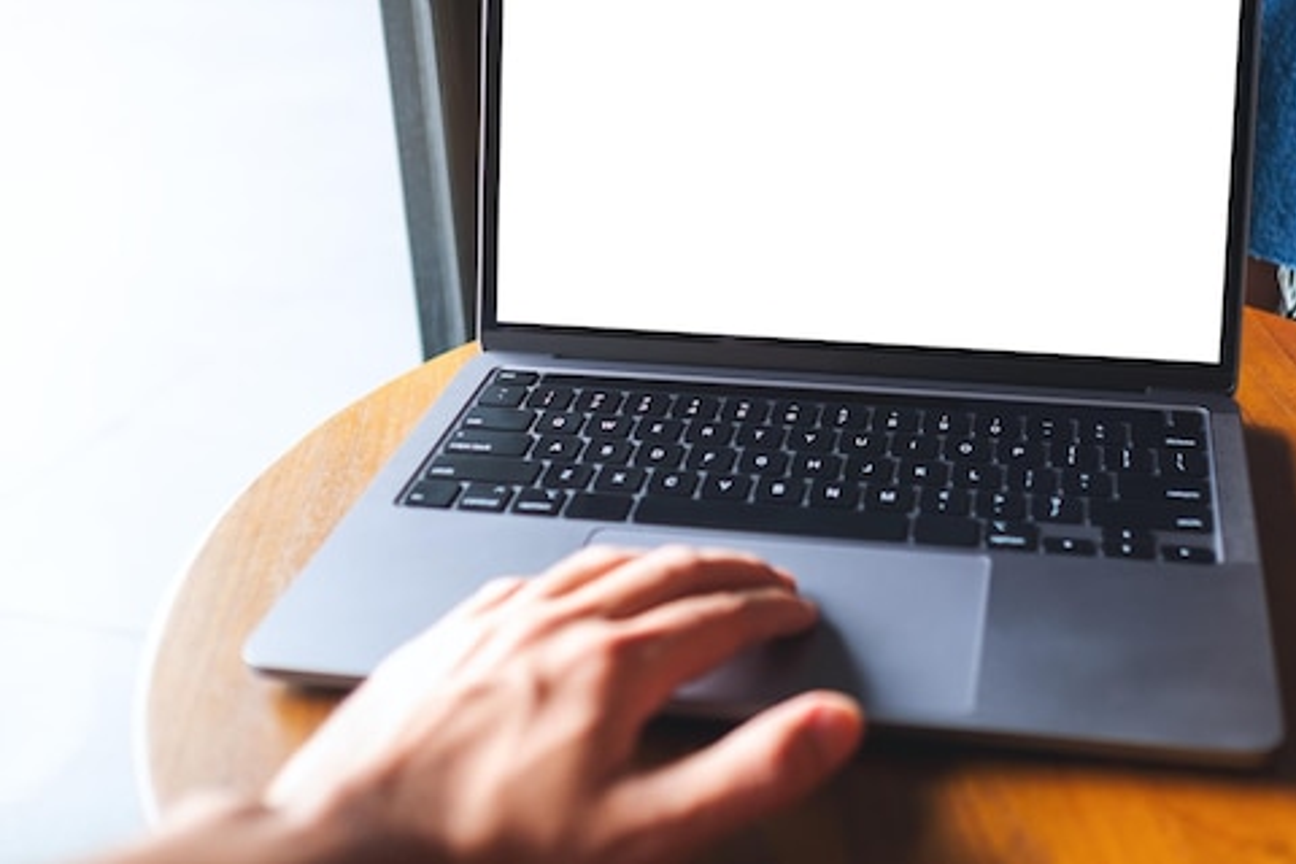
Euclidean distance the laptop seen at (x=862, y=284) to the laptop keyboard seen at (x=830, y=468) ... 0.092 metres.
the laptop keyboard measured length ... 0.273 metres.
